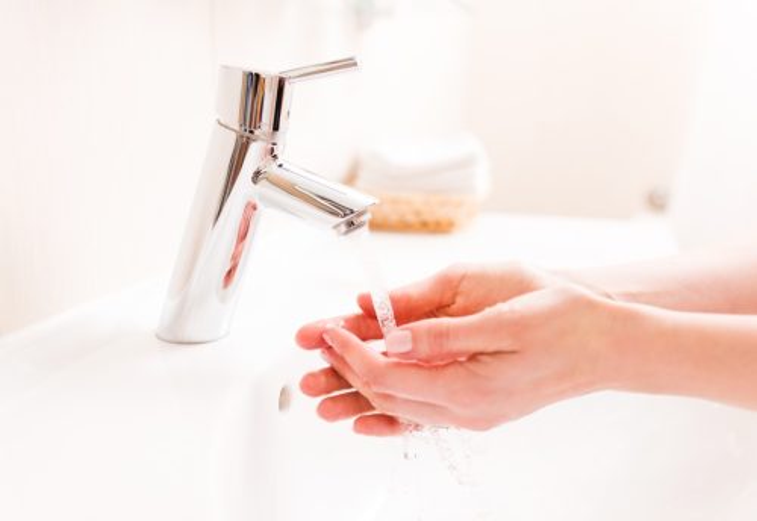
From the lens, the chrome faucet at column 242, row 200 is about 24.3 in away.
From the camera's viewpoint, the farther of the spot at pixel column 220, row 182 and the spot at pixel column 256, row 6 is the spot at pixel column 256, row 6.
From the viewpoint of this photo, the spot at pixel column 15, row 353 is 24.3 in away.
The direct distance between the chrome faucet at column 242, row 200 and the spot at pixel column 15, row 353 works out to 5.8 in.
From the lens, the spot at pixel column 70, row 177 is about 25.1 in away.
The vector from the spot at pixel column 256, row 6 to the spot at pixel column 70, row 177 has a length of 8.9 in.
